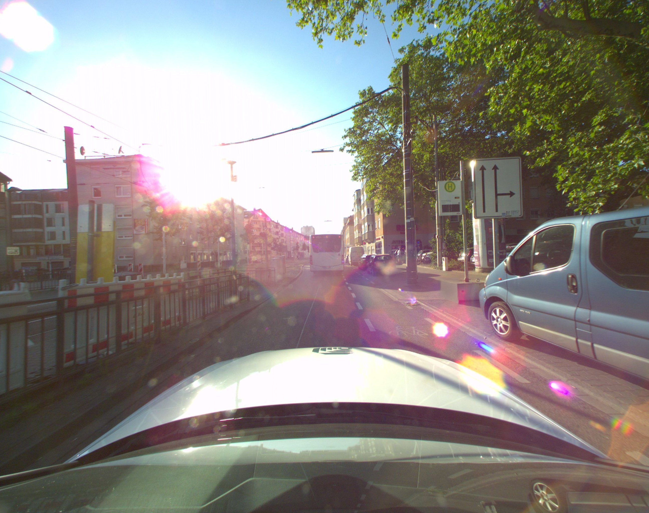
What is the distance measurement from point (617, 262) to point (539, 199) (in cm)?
3862

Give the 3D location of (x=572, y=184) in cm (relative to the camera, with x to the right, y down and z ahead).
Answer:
(829, -236, 826)

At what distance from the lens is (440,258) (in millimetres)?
17301

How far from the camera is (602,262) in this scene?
2569 millimetres

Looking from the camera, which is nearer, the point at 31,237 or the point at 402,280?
the point at 402,280

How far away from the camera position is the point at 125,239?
104 ft

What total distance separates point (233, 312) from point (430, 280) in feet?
30.2

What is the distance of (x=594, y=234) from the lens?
266 centimetres

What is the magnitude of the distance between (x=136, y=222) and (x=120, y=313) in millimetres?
32166

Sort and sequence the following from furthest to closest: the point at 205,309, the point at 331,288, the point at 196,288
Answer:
the point at 331,288 → the point at 205,309 → the point at 196,288

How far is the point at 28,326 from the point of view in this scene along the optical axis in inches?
94.9

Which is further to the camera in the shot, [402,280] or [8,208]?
[8,208]

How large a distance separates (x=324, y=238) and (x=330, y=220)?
1209 inches

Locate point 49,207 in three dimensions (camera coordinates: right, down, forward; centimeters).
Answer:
(-6146, -1040, 5343)

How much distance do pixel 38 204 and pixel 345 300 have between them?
259ft

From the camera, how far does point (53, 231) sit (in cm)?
5367

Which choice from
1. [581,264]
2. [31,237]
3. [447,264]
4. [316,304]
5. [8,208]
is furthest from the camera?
[31,237]

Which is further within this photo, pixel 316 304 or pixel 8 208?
pixel 8 208

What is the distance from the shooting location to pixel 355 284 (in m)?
12.6

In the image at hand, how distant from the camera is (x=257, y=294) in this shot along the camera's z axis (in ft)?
30.8

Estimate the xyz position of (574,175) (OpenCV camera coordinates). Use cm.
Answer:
(911, -292, 900)

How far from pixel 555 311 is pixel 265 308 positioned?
20.2ft

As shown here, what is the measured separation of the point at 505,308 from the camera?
4064mm
